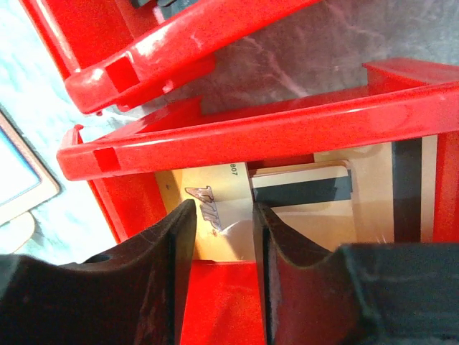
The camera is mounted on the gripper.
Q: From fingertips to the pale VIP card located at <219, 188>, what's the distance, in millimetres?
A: 10 millimetres.
